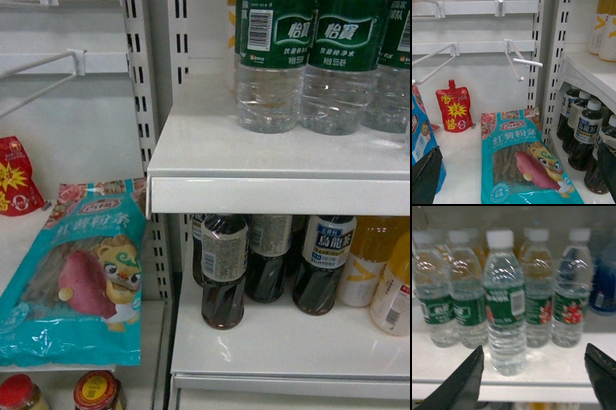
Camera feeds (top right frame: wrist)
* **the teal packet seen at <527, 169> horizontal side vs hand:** right
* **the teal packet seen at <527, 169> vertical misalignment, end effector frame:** down 25.6 centimeters
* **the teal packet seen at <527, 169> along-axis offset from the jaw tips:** 22.3 centimeters
